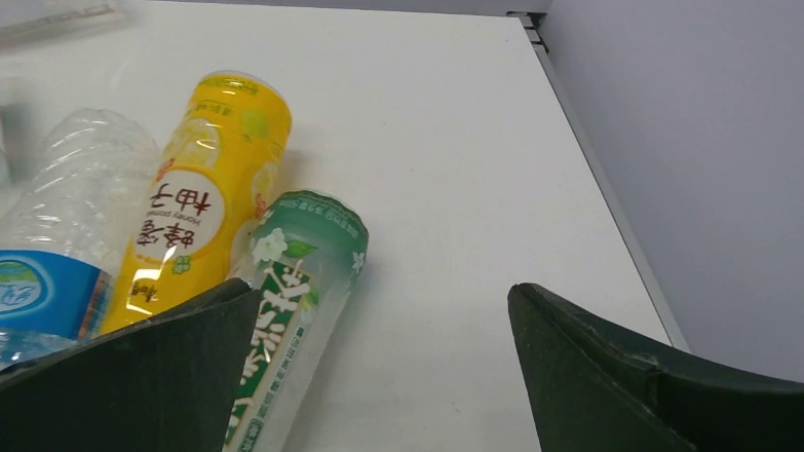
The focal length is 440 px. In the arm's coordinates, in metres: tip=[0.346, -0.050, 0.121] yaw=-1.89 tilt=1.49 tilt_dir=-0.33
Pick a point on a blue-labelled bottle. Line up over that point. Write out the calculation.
Blue-labelled bottle: at (34, 293)
Going straight down, the gripper lands at: (361, 392)
Offset right in the image ≈ -0.154 m
Offset up in the image ≈ 0.022 m
Image right, in the arm's axes = (cos(yaw), sin(yaw)) = (cos(-1.89), sin(-1.89)) = (-0.314, -0.949)
Image up, in the arm's axes = (-sin(yaw), cos(yaw)) = (0.949, -0.314)
Move = offset right × image right + offset up × image up = -0.154 × (-0.314, -0.949) + 0.022 × (0.949, -0.314) = (0.069, 0.139) m
New position = tip + move = (0.346, -0.050) + (0.069, 0.139) = (0.415, 0.089) m
Length of the move = √(0.069² + 0.139²) = 0.155 m
Lined up before moving (within 0.02 m)? 0.155 ≥ 0.02, so no
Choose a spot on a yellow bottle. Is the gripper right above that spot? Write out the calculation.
Yellow bottle: at (208, 193)
Going straight down, the gripper lands at: (361, 392)
Offset right in the image ≈ -0.089 m
Offset up in the image ≈ 0.084 m
Image right, in the arm's axes = (cos(yaw), sin(yaw)) = (cos(-1.89), sin(-1.89)) = (-0.314, -0.949)
Image up, in the arm's axes = (-sin(yaw), cos(yaw)) = (0.949, -0.314)
Move = offset right × image right + offset up × image up = -0.089 × (-0.314, -0.949) + 0.084 × (0.949, -0.314) = (0.108, 0.058) m
New position = tip + move = (0.346, -0.050) + (0.108, 0.058) = (0.454, 0.008) m
Length of the move = √(0.108² + 0.058²) = 0.123 m
Lined up (within 0.02 m)? 0.123 ≥ 0.02, so no
